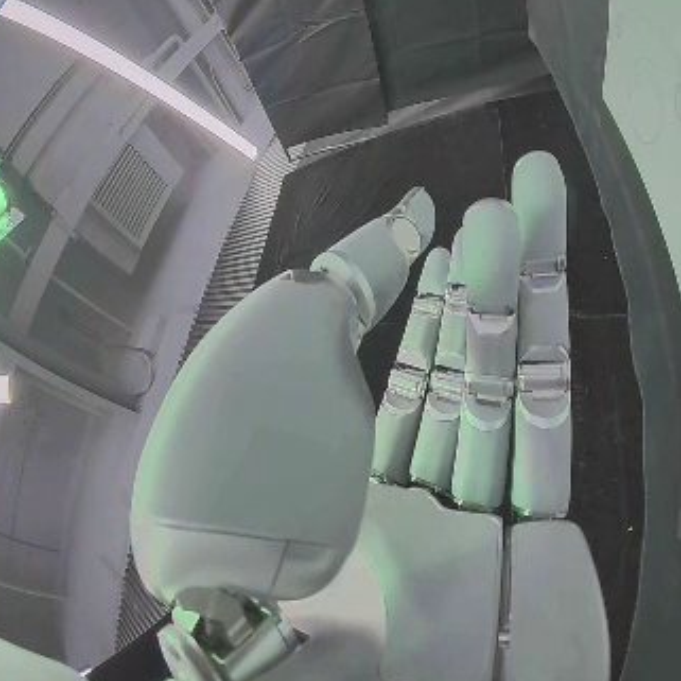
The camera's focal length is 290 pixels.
- What is the depth value of the surface at (363, 9)? Measure in centimeters.
- 83 centimeters
- Does the surface at (162, 293) lie farther from the camera than the surface at (351, 60)?
- yes
- Verify: the surface at (389, 136) has smaller depth from the camera than the surface at (113, 249).
- yes
- How far into the scene is the surface at (130, 410), counting from the camera? Measure in centimeters.
- 130 centimeters
- Tell me how far into the scene the surface at (251, 245) sits, measured from the camera. Measure in centimeters.
- 138 centimeters
